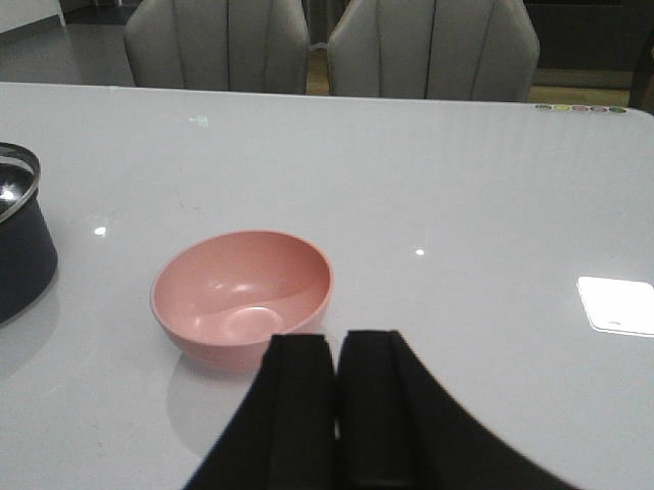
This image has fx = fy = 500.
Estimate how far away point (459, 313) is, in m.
0.427
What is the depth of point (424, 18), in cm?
121.0
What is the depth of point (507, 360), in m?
0.385
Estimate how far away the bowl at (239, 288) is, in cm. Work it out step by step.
Physical span: about 13.1 cm
Edge pixels: (172, 340), (315, 248)
Span in the image = sqrt((315 - 172)^2 + (340 - 248)^2) = 170 px
Distance from the camera = focal length * physical span / span in the image = 500 * 13.1 / 170 = 38.5 cm
